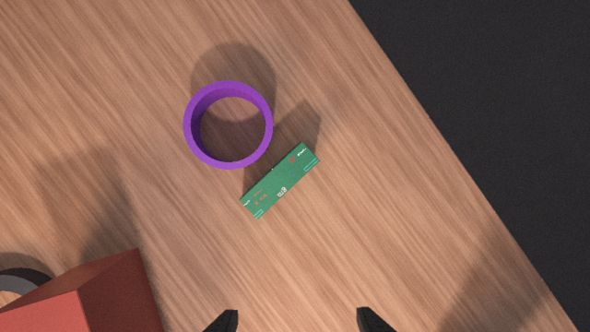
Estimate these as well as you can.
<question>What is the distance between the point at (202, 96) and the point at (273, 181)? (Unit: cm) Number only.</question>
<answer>11.2</answer>
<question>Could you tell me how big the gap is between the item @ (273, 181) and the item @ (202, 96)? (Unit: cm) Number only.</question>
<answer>1.7</answer>
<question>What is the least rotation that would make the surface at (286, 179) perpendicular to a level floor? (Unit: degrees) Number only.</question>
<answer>90</answer>
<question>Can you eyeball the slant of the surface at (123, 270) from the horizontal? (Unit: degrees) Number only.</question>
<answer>90</answer>
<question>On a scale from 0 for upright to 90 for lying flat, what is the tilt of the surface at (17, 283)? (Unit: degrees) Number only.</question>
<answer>90</answer>
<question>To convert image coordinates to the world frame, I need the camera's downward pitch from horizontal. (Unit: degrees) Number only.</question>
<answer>85</answer>
